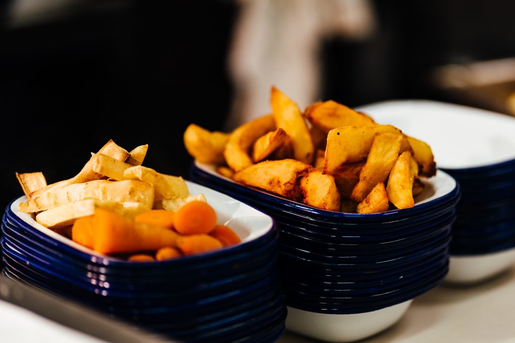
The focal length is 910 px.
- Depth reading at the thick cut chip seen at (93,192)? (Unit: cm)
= 59.6
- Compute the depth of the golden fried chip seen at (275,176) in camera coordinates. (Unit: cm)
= 63.7
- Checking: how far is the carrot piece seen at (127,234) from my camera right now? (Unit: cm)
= 54.1
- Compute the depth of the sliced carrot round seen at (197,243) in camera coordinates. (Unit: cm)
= 54.8
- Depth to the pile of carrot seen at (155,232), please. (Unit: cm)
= 54.8
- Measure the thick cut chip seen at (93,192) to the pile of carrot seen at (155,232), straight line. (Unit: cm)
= 7.0
